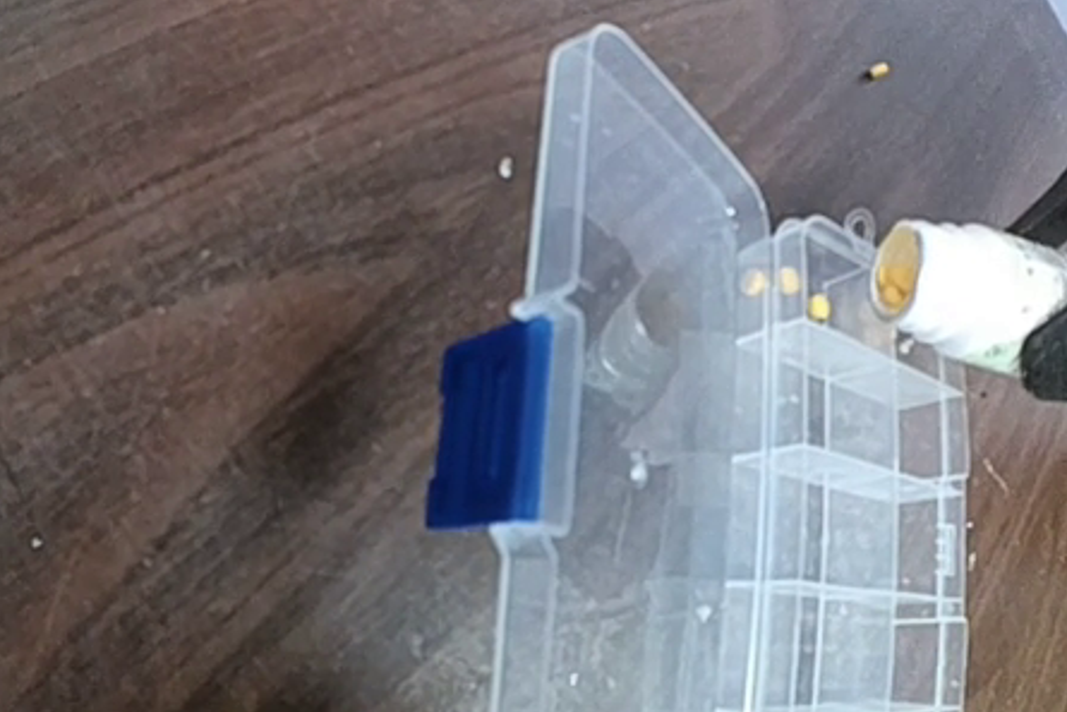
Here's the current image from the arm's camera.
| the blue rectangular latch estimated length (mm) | 24 |
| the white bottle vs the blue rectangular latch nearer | blue rectangular latch |
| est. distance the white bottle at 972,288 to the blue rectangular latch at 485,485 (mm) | 112 |
